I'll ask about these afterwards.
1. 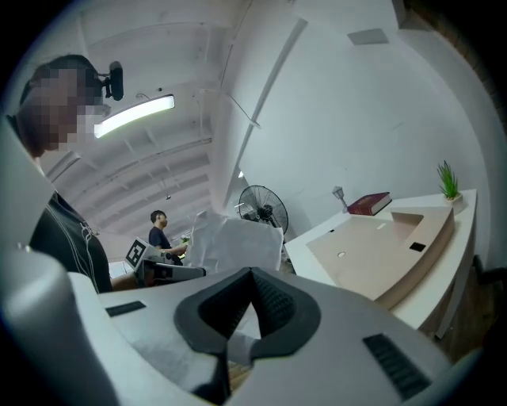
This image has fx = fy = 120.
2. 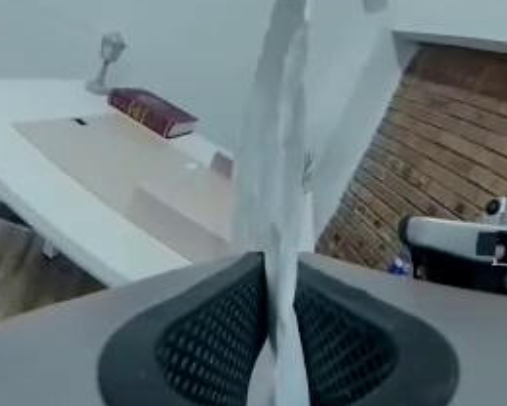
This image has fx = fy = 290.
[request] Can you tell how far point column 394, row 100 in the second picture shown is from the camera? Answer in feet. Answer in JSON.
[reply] {"value_ft": 3.7}
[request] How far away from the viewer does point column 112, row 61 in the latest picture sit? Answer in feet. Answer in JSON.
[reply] {"value_ft": 2.4}
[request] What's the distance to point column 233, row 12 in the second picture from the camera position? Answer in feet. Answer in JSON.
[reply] {"value_ft": 3.0}
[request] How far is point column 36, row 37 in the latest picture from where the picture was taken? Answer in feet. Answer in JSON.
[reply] {"value_ft": 2.5}
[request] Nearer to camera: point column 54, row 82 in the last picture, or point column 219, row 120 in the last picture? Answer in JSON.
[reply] {"value": "point column 54, row 82 in the last picture"}
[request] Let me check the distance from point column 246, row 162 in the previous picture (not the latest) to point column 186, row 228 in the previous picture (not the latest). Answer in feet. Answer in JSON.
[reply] {"value_ft": 14.2}
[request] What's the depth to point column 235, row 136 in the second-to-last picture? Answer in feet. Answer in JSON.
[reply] {"value_ft": 6.0}
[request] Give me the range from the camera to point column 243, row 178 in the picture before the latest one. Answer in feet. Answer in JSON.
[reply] {"value_ft": 9.7}
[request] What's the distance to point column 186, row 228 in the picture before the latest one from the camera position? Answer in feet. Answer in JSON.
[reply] {"value_ft": 15.7}
